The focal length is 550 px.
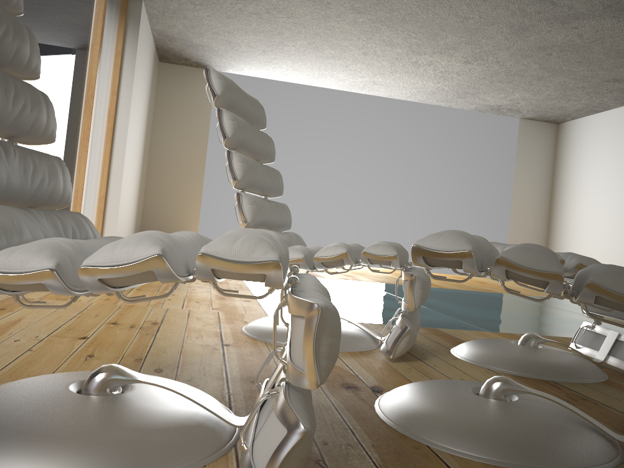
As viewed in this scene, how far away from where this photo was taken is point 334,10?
197 inches

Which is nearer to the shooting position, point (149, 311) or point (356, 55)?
point (149, 311)

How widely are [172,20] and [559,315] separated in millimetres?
4598

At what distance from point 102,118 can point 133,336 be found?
3371 millimetres

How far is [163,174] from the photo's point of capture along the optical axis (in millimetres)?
7302

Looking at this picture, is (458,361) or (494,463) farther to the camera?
(458,361)

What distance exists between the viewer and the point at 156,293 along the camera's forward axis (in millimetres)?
2928

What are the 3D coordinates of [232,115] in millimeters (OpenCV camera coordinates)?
(-293, -435, 2019)

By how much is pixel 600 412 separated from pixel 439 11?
411 centimetres

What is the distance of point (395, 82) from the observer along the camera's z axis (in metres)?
7.10

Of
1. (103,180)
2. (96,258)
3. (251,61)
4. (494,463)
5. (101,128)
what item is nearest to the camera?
(96,258)

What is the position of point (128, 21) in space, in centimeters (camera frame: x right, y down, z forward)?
(-174, -201, 517)

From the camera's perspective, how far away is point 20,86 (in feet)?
3.70

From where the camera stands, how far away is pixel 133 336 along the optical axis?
1832 mm

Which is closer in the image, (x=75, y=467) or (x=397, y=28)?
(x=75, y=467)

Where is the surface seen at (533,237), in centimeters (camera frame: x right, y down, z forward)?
(337, 6, 839)

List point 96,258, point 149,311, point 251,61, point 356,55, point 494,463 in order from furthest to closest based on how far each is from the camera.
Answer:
point 251,61 → point 356,55 → point 149,311 → point 494,463 → point 96,258

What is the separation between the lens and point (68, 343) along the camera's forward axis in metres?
1.65

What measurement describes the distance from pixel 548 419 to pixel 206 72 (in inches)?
61.8

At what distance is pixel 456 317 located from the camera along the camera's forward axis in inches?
126

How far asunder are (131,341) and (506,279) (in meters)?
1.18

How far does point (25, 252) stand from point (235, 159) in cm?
122

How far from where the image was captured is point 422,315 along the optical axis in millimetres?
3123
